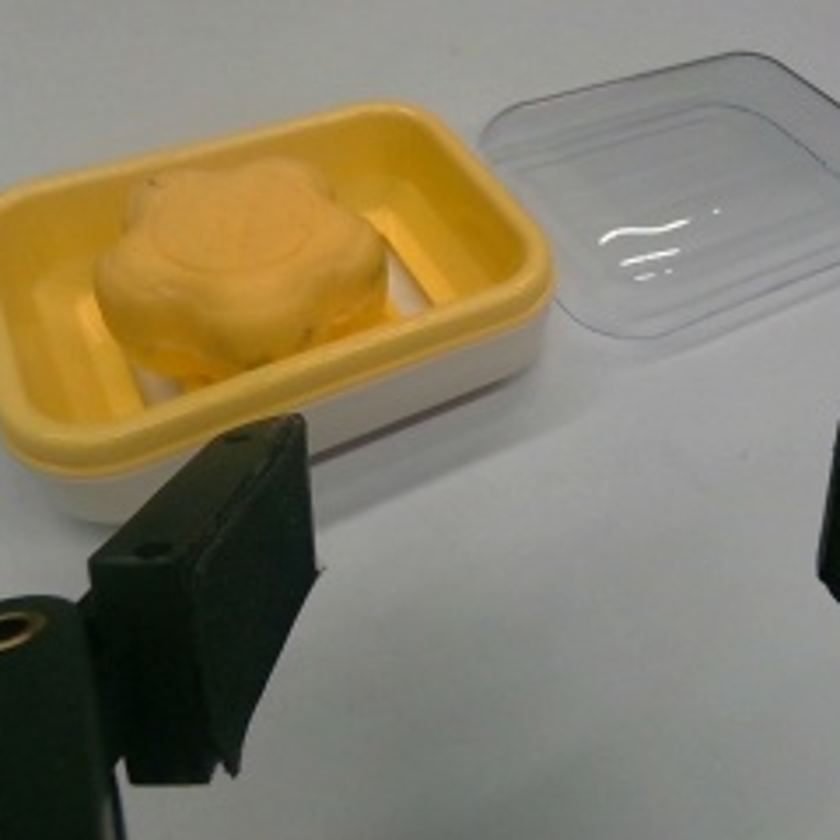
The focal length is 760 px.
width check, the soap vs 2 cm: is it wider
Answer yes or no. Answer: yes
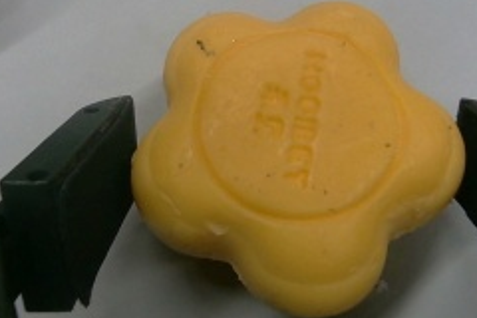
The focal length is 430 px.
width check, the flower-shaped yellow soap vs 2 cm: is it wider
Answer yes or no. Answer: yes
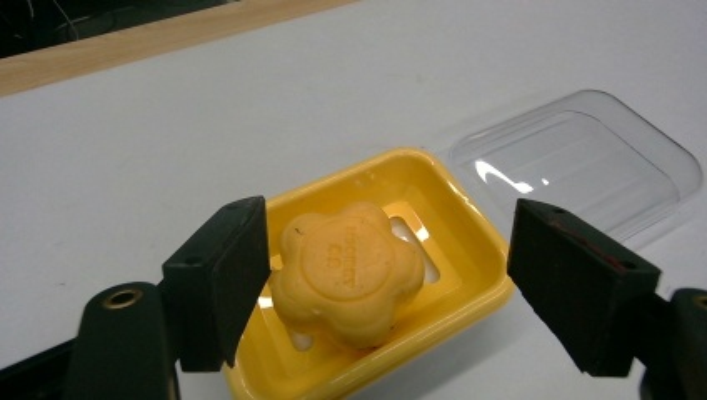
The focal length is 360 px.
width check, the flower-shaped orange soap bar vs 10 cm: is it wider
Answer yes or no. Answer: no
